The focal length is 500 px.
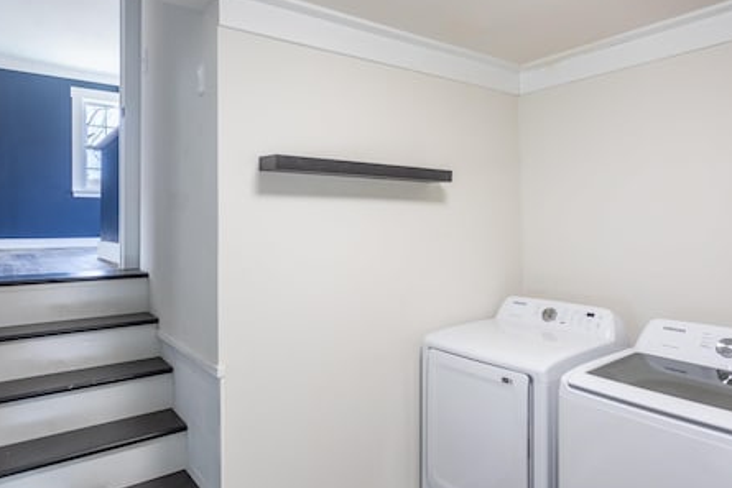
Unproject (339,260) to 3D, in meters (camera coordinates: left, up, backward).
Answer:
(0.11, -0.06, -2.07)

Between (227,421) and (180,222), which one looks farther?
(180,222)

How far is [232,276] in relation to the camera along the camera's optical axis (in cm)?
182

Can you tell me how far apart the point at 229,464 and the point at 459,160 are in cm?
168

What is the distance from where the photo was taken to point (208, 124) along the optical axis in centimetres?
187

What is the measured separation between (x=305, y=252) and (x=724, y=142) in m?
1.74

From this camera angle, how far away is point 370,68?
215 cm

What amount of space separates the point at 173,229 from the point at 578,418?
185 cm

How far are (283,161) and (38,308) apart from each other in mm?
1636

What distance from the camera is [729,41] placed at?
6.19 feet

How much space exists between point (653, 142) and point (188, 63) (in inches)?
81.6

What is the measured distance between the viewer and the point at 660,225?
7.05ft

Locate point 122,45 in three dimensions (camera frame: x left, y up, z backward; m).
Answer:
(1.57, 1.29, -3.23)

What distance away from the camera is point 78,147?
6.05 metres

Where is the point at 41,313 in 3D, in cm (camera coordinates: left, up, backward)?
(159, -33, -253)

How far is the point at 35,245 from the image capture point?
5854mm

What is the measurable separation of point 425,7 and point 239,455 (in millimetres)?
1836

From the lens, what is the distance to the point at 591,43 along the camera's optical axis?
89.5 inches

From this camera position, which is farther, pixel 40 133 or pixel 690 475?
pixel 40 133

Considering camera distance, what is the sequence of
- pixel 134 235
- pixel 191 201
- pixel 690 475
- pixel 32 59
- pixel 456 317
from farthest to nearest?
1. pixel 32 59
2. pixel 134 235
3. pixel 456 317
4. pixel 191 201
5. pixel 690 475

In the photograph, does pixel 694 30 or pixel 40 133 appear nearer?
pixel 694 30

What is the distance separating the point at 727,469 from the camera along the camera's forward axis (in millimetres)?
1269

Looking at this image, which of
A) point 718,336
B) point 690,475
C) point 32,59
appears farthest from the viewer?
point 32,59
